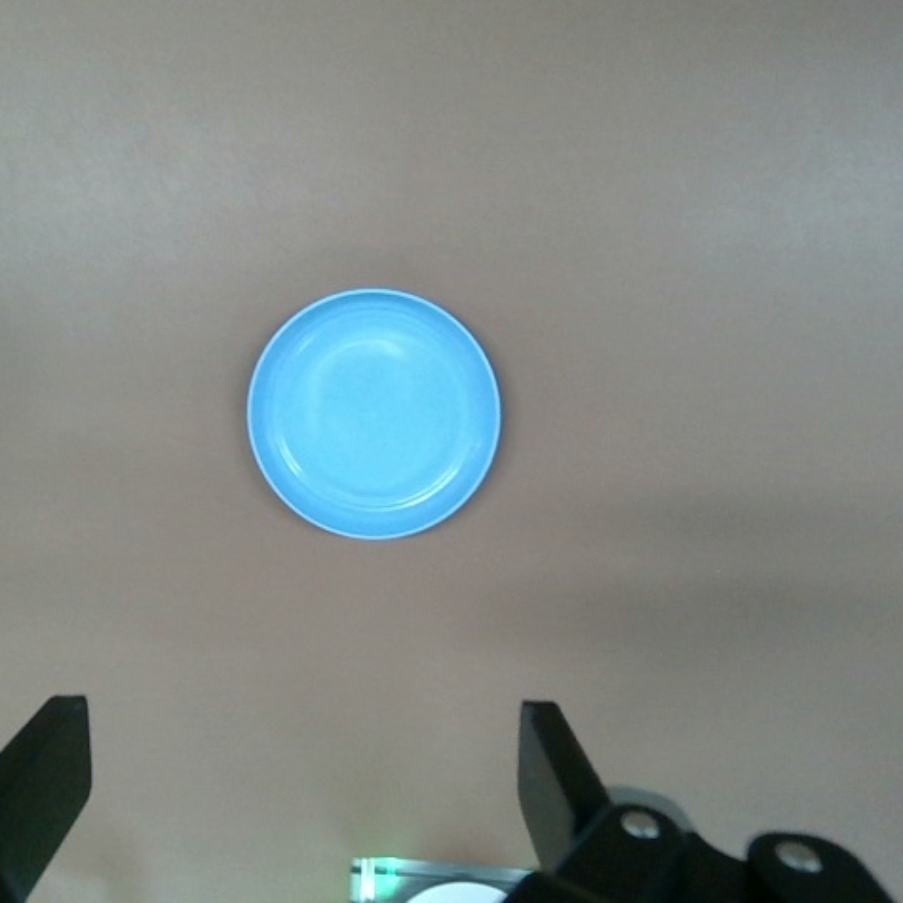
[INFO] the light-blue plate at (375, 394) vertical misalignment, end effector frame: up by 54 millimetres
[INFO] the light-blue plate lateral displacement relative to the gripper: right by 27 millimetres
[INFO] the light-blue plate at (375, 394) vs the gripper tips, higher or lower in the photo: higher
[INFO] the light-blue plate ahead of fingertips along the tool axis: 438 millimetres
